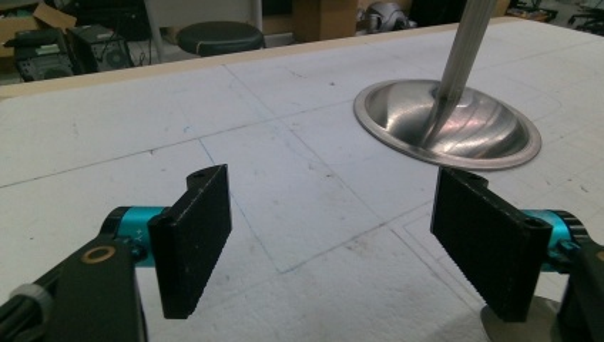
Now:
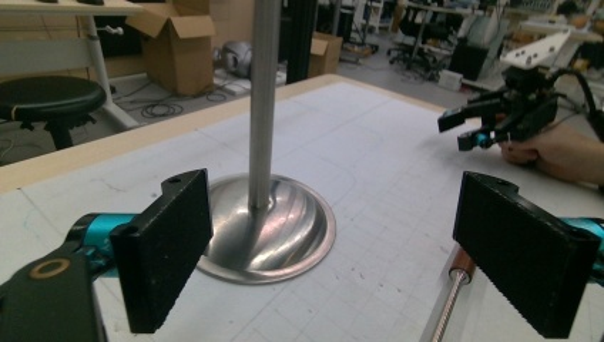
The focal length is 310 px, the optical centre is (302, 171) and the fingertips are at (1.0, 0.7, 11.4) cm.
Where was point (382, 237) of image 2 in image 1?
out of view
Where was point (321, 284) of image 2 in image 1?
[526, 183]
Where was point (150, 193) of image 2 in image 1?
[329, 82]
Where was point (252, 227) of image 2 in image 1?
[438, 116]
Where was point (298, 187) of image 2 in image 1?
[488, 97]
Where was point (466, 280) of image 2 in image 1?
out of view
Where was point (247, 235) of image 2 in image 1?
[432, 123]
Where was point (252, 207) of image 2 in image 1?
[442, 98]
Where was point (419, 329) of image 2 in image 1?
out of view
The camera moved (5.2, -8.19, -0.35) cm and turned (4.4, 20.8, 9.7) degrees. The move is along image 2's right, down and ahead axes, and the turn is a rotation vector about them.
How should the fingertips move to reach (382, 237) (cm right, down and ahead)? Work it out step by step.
Match in image 1: out of view, so can't triangulate
Depth ≈ 29.7 cm
Right of the camera = (x − centre x) × depth / focal length = (382 − 302) × 29.7 / 310 = 7.7 cm
Down from the camera = (y − centre y) × depth / focal length = (237 − 171) × 29.7 / 310 = 6.3 cm
Offset = (right, down, depth) − fingertips = (7.7, 6.3, 29.7) − (1.0, 0.7, 11.4) = (6.7, 5.6, 18.3) cm
Between the fingers? no
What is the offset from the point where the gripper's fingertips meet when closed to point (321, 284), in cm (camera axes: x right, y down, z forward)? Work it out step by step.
Match in image 1: (526, 183)
Lens distortion: small
Corrected for the turn = (526, 183) rotated by (-4.4, -20.8, -9.7) degrees = (387, 180)
Parallax in y = 180 − 284 = -104 px
Pixels from centre = 180 − 171 = 9 px
Depth = (focal length × move down − pixels from centre × move ahead) / parallax = (310 × (-8.19) − 9 × (-0.35)) / (-104) = (-2538.9 − (-3.15)) / (-104) = -2535.75 / (-104) = 24.4 cm
Right of the camera = (x − centre x) × depth / focal length = (321 − 302) × 24.4 / 310 = 1.5 cm
Down from the camera = (y − centre y) × depth / focal length = (284 − 171) × 24.4 / 310 = 8.9 cm
Offset = (right, down, depth) − fingertips = (1.5, 8.9, 24.4) − (1.0, 0.7, 11.4) = (0.5, 8.2, 13.0) cm
Between the fingers? no
